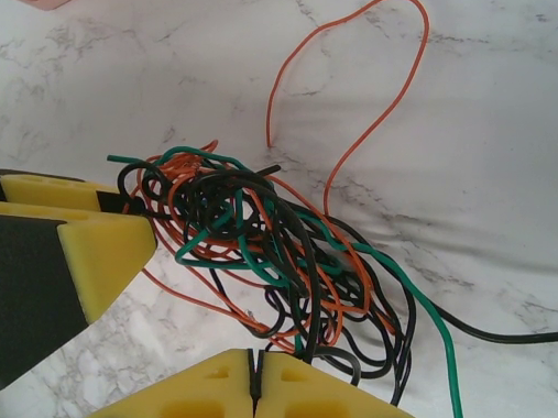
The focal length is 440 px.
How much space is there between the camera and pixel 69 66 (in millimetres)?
362

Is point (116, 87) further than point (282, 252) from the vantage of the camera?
Yes

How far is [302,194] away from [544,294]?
0.378 ft

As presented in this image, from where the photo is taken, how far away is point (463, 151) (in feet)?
0.63

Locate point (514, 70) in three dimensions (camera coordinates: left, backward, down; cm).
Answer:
(-9.6, -18.3, -5.7)

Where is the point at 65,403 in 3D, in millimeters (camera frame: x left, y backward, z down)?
(169, -331, 154)

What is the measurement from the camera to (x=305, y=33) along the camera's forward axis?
0.780 ft

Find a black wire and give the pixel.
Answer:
(538,336)

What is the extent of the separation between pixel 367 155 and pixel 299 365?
0.15 metres

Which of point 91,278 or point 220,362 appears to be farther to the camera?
point 91,278

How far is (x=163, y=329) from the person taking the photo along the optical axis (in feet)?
0.92

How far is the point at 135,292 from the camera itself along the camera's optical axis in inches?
11.64

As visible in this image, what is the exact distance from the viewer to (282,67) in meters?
0.24

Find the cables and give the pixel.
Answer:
(263, 239)

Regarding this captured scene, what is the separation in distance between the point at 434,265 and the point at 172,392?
0.491ft

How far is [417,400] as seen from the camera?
0.19 metres

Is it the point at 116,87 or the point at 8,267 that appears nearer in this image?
the point at 8,267

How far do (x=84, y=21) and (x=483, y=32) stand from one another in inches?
12.31

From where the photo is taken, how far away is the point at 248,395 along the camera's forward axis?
71 millimetres
